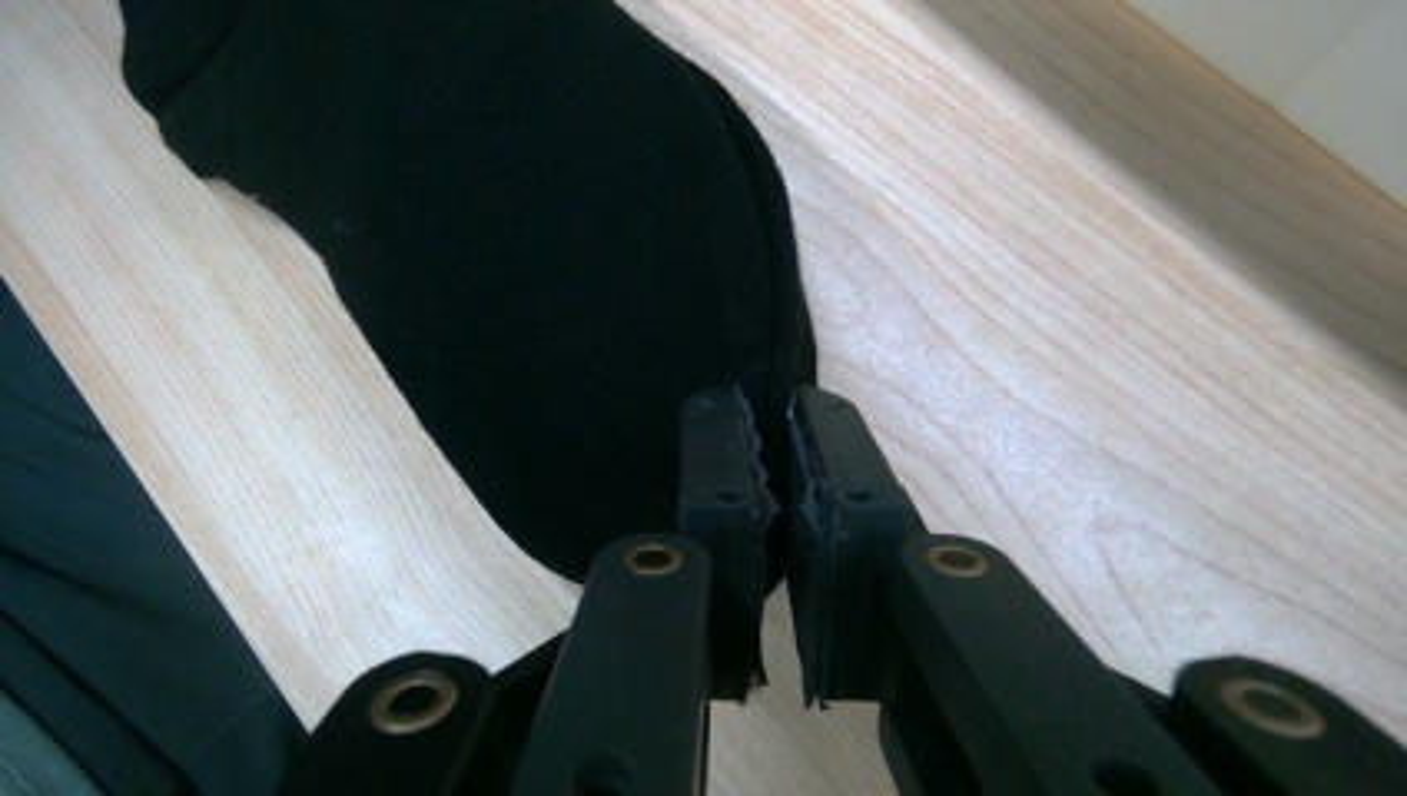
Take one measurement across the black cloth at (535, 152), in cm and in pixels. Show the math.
Real span ≈ 8.1 cm
Opposite edges: (354, 311), (661, 43)
Span in the image = √((661 − 354)² + (311 − 43)²) = 408 px
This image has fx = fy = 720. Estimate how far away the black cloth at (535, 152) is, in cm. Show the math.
Depth = focal length × real span ÷ span in the image = 720 × 8.1 ÷ 408 = 14.3 cm
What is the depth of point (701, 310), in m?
0.115
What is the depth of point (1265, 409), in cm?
11.8
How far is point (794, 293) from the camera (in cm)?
11.8
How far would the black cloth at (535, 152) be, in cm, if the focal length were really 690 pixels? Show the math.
Depth = focal length × real span ÷ span in the image = 690 × 8.1 ÷ 408 = 13.7 cm
